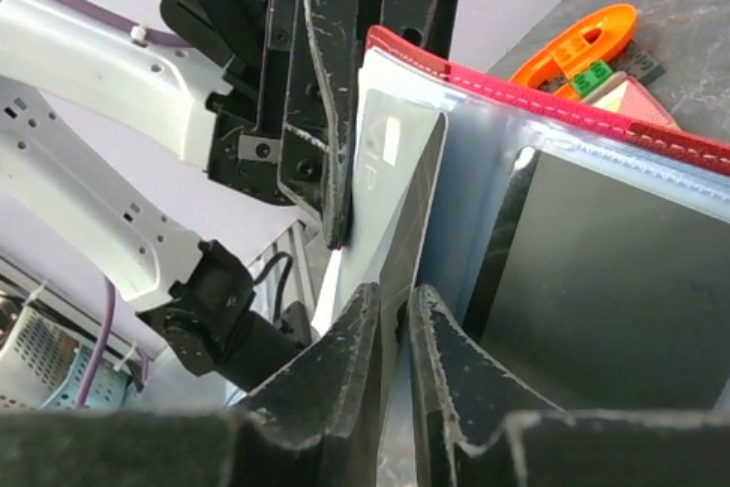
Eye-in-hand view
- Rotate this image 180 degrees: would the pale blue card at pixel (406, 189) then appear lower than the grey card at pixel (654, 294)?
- Yes
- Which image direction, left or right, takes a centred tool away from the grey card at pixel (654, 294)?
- Left
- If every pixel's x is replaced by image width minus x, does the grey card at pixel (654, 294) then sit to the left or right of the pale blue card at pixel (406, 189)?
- Left
